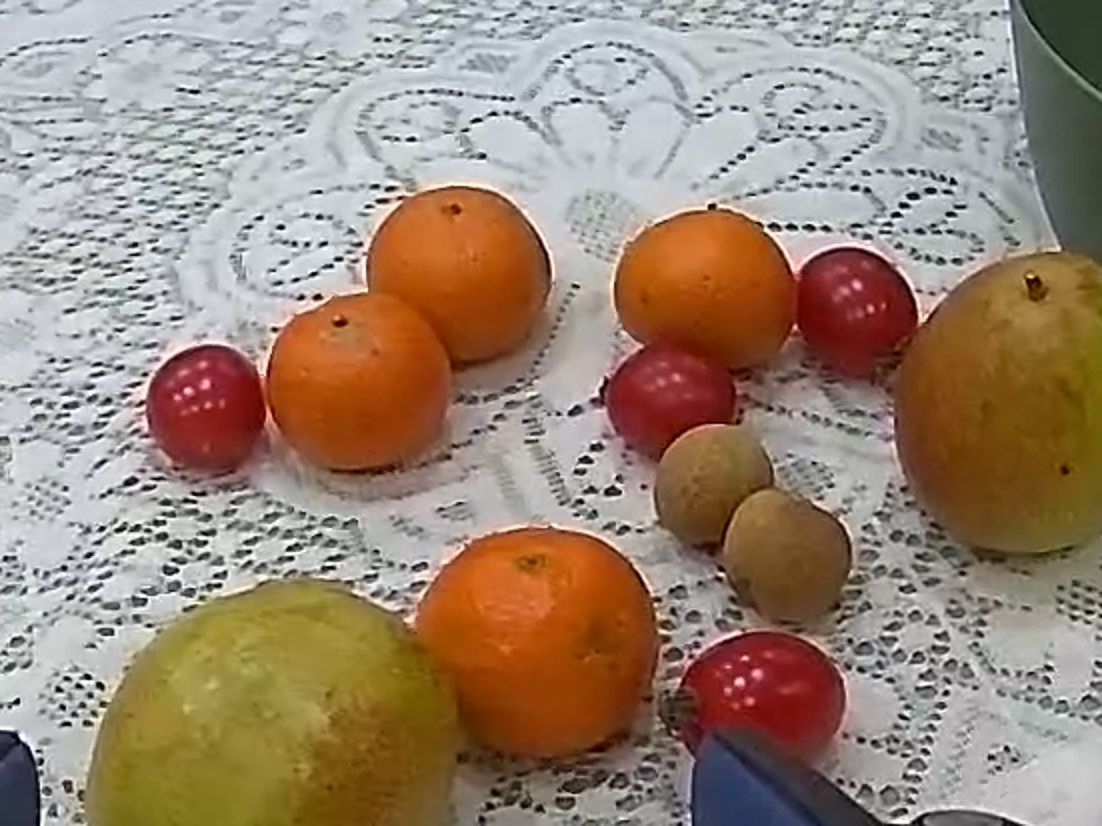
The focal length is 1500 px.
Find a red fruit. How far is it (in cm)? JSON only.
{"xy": [661, 397], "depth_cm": 34.3}
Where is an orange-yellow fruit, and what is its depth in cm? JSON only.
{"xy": [707, 281], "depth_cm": 35.1}
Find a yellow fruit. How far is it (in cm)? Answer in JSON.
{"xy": [273, 767], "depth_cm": 24.0}
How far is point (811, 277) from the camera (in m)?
0.367
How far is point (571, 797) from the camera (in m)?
0.289
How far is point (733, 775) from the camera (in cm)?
13.4
